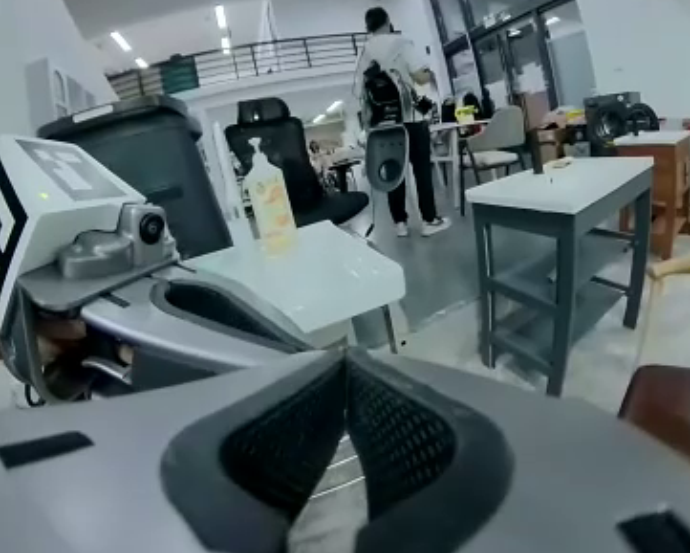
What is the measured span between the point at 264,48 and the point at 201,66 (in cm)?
137.6

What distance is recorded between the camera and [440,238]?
6.276 feet

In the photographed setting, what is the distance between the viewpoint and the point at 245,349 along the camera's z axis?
0.391ft

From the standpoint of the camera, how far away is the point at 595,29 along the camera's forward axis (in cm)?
216.5

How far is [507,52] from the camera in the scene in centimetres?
375.1

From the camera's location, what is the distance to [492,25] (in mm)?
3650

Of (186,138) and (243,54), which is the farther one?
(243,54)

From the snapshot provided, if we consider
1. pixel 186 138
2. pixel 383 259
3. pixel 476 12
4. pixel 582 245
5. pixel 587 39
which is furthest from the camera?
pixel 476 12

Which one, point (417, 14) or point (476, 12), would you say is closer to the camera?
point (476, 12)

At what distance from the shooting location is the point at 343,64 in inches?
206.56

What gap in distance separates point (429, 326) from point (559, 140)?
154.97 inches

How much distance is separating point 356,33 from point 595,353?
7.113m

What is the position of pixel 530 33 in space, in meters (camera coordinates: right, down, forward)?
(3.146, -3.841, 3.176)

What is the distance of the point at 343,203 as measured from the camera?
145.6 cm

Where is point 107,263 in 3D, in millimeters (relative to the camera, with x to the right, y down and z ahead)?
(-116, -1, 121)

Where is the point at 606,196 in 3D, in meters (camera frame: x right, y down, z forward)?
(0.745, -0.187, 0.628)

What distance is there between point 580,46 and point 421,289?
4.666 meters

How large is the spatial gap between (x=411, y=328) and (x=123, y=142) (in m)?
1.206

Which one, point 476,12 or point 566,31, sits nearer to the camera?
point 566,31

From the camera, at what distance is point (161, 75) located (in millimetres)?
4244

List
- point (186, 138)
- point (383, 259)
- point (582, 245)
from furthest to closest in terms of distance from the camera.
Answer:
point (582, 245), point (186, 138), point (383, 259)

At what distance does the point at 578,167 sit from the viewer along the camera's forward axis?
0.881m

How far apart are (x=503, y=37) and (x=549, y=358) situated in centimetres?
567.7
